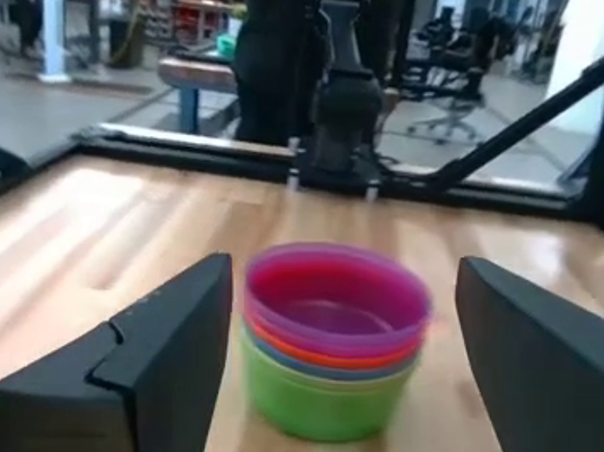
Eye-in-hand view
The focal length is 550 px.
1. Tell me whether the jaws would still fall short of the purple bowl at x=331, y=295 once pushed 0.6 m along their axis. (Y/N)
N.
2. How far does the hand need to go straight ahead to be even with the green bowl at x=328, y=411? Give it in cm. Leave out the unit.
15.8
